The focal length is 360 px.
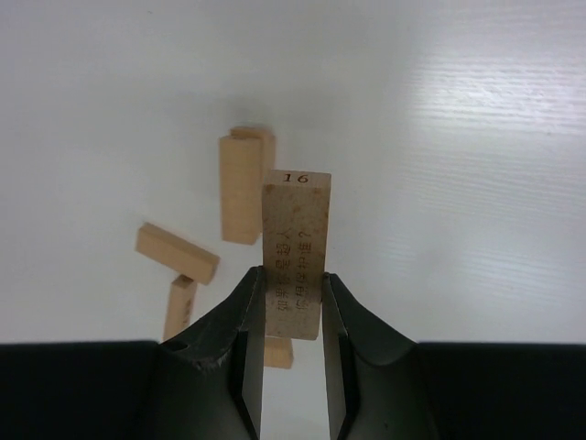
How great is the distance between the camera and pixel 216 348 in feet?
0.22

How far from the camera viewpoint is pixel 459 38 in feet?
0.71

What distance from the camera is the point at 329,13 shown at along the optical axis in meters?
0.23

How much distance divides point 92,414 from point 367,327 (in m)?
0.06

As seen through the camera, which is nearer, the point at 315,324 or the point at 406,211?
the point at 315,324

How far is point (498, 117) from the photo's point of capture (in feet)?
0.75

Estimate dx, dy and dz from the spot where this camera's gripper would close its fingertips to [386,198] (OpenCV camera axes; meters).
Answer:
(0.067, -0.041, 0.118)

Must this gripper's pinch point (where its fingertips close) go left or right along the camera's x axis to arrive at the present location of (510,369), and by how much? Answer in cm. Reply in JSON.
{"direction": "right", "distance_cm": 2.2}

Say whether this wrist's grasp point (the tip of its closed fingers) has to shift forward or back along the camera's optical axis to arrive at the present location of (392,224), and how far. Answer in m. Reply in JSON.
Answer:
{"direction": "forward", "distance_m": 0.125}

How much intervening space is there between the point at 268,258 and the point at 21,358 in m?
0.11

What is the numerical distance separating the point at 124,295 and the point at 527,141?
382 millimetres

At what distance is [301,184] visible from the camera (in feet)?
0.42

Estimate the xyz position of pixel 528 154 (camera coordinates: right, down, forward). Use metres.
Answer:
(0.150, -0.046, 0.233)

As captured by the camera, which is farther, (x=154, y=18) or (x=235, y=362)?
(x=154, y=18)

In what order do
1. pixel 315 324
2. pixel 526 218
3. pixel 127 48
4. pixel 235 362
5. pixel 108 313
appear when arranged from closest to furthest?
1. pixel 235 362
2. pixel 315 324
3. pixel 526 218
4. pixel 127 48
5. pixel 108 313

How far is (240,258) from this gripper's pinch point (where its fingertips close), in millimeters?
178

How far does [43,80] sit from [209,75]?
5.96 inches

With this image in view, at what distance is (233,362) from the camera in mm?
68

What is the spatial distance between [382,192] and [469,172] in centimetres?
6.0

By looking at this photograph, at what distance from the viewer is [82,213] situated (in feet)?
1.12

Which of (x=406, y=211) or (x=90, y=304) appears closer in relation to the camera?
(x=406, y=211)

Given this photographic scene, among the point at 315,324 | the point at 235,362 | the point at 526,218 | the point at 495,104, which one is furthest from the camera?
the point at 526,218

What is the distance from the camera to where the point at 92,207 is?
33.7 centimetres

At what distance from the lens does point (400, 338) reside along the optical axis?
7.8 cm

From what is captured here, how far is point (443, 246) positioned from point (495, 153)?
0.07 metres

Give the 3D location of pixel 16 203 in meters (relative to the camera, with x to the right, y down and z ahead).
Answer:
(-0.284, -0.022, 0.358)

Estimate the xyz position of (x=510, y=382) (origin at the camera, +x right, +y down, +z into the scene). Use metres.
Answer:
(0.018, 0.014, 0.031)
